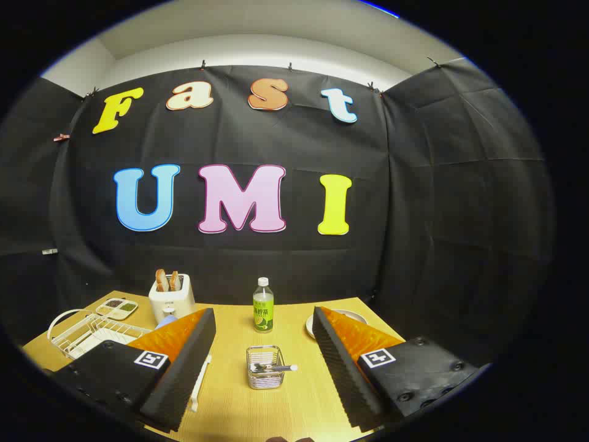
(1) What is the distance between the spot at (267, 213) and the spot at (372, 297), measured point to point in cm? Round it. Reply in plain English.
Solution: 78 centimeters or so.
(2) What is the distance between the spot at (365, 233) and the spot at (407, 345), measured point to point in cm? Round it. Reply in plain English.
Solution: 89 centimeters or so.
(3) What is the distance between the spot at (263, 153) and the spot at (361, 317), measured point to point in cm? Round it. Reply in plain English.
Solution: 78 centimeters or so.
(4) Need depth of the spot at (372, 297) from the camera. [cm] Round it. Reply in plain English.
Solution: I'd say 98 centimeters.
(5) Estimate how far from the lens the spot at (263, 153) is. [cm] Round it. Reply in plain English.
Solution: It's roughly 76 centimeters from the lens.
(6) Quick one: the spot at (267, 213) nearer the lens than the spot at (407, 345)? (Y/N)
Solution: N
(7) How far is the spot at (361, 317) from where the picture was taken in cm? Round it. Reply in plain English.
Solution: Its depth is about 57 centimeters.
